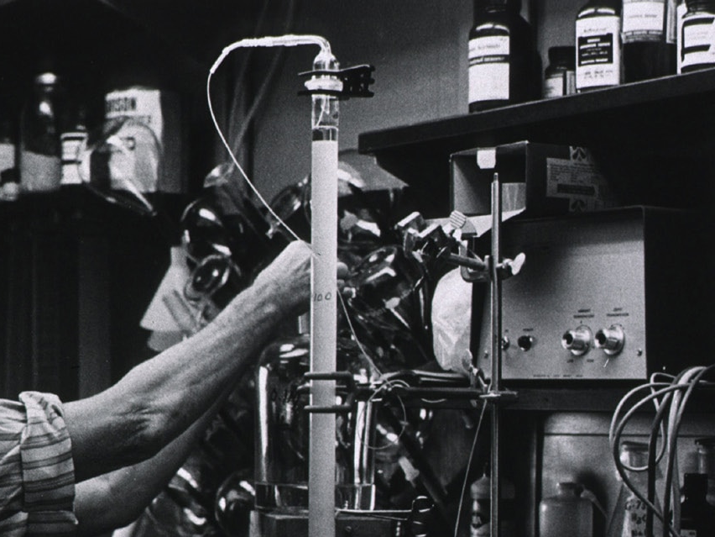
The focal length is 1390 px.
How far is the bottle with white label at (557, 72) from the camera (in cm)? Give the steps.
Opposite edges: (558, 45), (559, 96)
Real size: about 7.6 cm
Apparent size = sqrt((559 - 558)^2 + (96 - 45)^2) = 51 px
Distance from the camera = focal length * real size / apparent size = 1390 * 7.6 / 51 = 207.1 cm
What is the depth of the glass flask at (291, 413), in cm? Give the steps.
Opposite edges: (304, 334), (304, 513)
Real size: about 29.3 cm
Apparent size = 513 - 334 = 179 px
Distance from the camera = focal length * real size / apparent size = 1390 * 29.3 / 179 = 227.5 cm
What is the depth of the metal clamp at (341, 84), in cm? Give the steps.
Opposite edges: (302, 85), (374, 81)
Real size: about 8.3 cm
Apparent size = sqrt((374 - 302)^2 + (85 - 81)^2) = 72 px
Distance from the camera = focal length * real size / apparent size = 1390 * 8.3 / 72 = 160.2 cm
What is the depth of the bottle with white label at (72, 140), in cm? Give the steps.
Opposite edges: (74, 105), (74, 185)
Real size: about 19.3 cm
Apparent size = 185 - 105 = 80 px
Distance from the camera = focal length * real size / apparent size = 1390 * 19.3 / 80 = 335.3 cm
